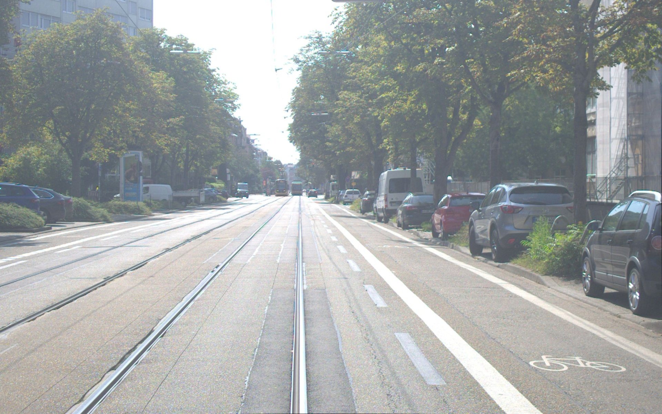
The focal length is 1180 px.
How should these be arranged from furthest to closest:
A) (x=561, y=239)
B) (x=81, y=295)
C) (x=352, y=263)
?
(x=352, y=263) → (x=561, y=239) → (x=81, y=295)

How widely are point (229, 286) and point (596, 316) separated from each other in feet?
18.2

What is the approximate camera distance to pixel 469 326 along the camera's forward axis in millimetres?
12996

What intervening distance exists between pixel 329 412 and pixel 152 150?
2862 inches

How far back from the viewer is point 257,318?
529 inches

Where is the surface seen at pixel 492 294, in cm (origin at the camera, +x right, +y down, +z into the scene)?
(236, 131, 1699)

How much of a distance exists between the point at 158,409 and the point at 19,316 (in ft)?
19.9

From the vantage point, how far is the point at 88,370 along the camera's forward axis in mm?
9684

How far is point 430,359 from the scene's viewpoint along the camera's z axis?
10.5 meters

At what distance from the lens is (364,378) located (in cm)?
936

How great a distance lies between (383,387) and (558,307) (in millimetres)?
6966

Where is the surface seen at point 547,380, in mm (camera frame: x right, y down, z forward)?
(1713, 1381, 9241)

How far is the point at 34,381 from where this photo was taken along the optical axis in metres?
9.08

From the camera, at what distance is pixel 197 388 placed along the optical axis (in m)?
8.78

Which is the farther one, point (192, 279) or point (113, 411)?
point (192, 279)

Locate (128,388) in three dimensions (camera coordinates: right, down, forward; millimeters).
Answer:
(-1492, 1378, 8817)

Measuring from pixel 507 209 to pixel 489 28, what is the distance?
8.30 meters

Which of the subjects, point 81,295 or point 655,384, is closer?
point 655,384

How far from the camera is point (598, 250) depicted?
17161 mm

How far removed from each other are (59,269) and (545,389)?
518 inches

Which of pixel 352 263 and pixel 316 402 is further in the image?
pixel 352 263

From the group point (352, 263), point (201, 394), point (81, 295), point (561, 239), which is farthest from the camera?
point (352, 263)

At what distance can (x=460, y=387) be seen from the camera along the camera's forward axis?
900cm
